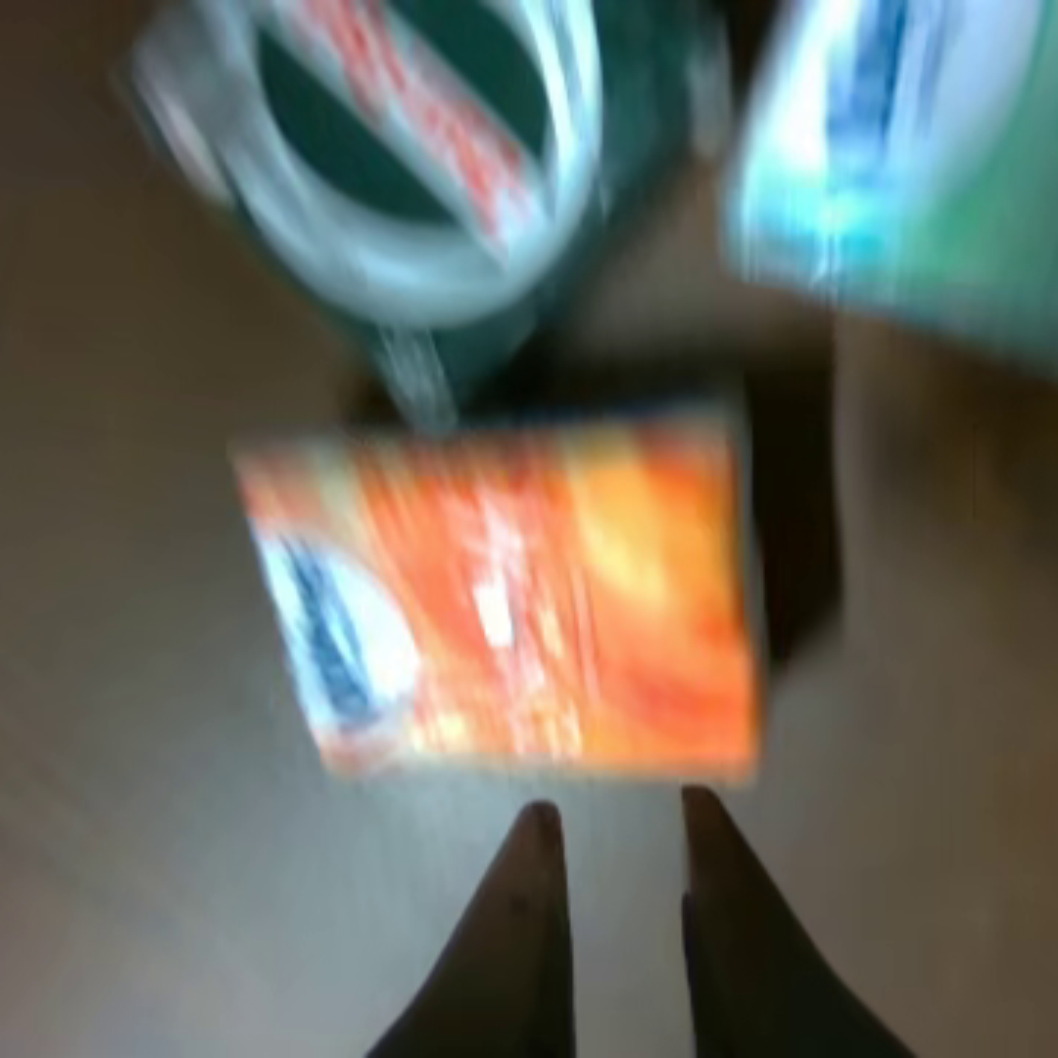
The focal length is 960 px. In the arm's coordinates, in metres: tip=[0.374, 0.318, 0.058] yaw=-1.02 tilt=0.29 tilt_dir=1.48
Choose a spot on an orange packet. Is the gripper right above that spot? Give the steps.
Orange packet: pixel (506, 562)
Spot straight below the gripper: (664, 696)
Gap right in the image ≈ -0.022 m
Gap up in the image ≈ 0.019 m
Image right, in the arm's axes = (cos(yaw), sin(yaw)) = (cos(-1.02), sin(-1.02)) = (0.523, -0.852)
Image up, in the arm's axes = (-sin(yaw), cos(yaw)) = (0.852, 0.523)
Move = gap right × image right + gap up × image up = -0.022 × (0.523, -0.852) + 0.019 × (0.852, 0.523) = (0.005, 0.029) m
New position = tip + move = (0.374, 0.318) + (0.005, 0.029) = (0.379, 0.347) m
Length of the move = √(0.005² + 0.029²) = 0.029 m
Lined up (within 0.02 m)? 0.029 ≥ 0.02, so no
